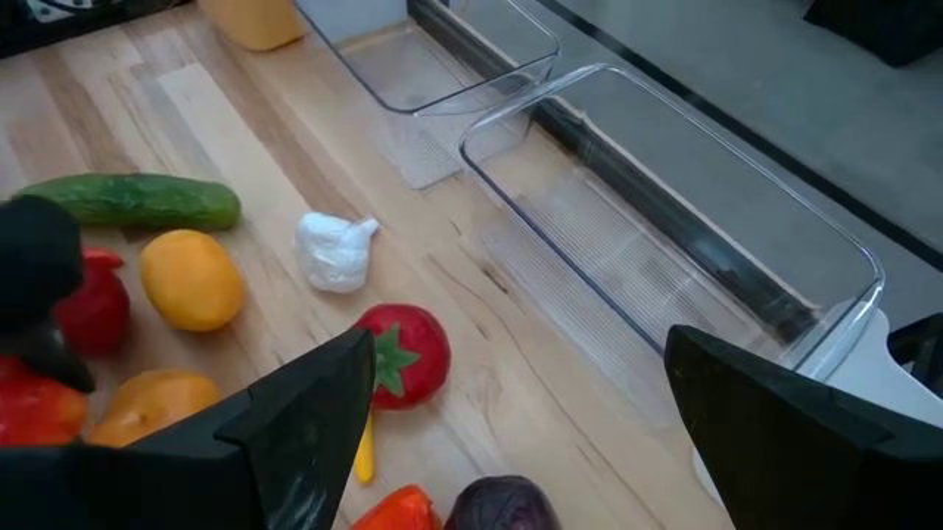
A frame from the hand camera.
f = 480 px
If x increases rightward in the image, is the image x of the red fruit at <410, 343> minus the image x of the cucumber positive or negative?
A. negative
B. positive
=> B. positive
If the camera photo were rotated 180 degrees, which side of the red fruit at <410, 343> would the cucumber appear on: left or right?
A. left
B. right
=> B. right
